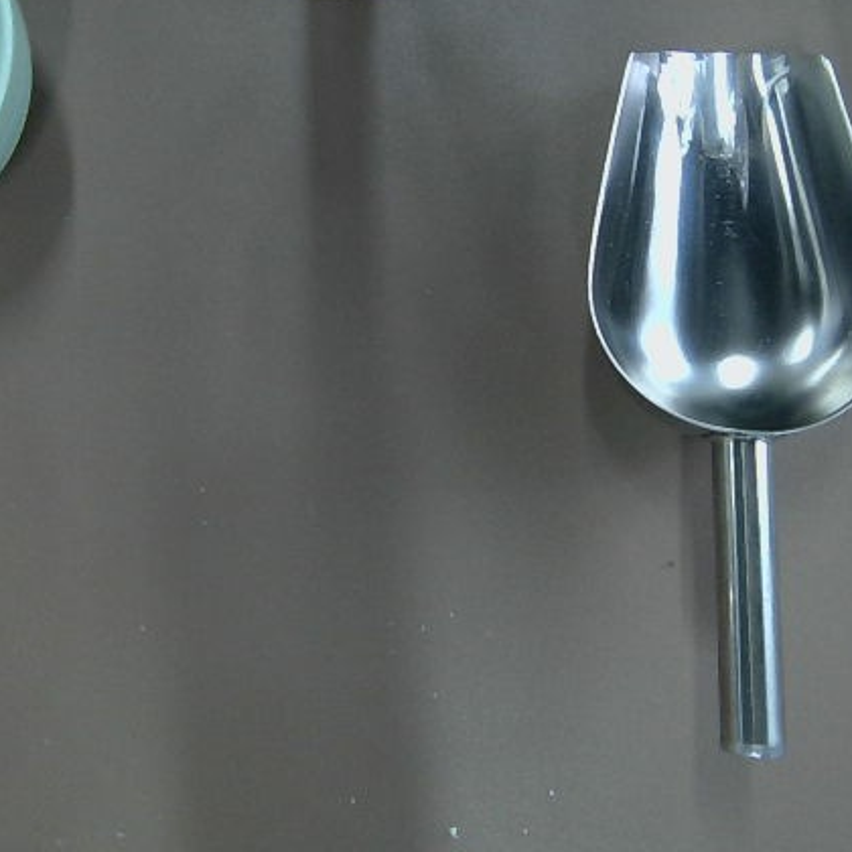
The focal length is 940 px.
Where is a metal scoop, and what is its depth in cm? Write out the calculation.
Pixel: (741, 297)
Opposite edges: (743, 53), (743, 755)
Span in the image = 755 − 53 = 702 px
Real span ≈ 23.5 cm
Depth = focal length × real span / span in the image = 940 × 23.5 / 702 = 31.5 cm
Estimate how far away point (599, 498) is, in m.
0.337
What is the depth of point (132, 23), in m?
0.364
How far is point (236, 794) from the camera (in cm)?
33.5
